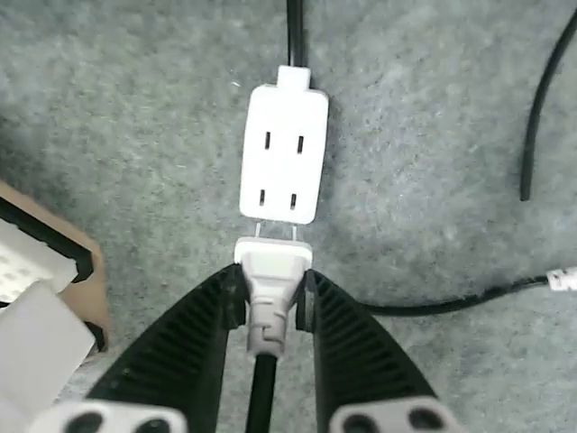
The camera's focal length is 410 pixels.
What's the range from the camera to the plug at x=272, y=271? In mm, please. 131
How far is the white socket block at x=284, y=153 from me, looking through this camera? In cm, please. 14.8
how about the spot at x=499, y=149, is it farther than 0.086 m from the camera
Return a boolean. True
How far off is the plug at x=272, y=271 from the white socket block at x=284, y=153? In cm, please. 4.4
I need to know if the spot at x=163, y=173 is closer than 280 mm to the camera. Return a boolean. True
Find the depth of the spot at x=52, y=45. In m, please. 0.159
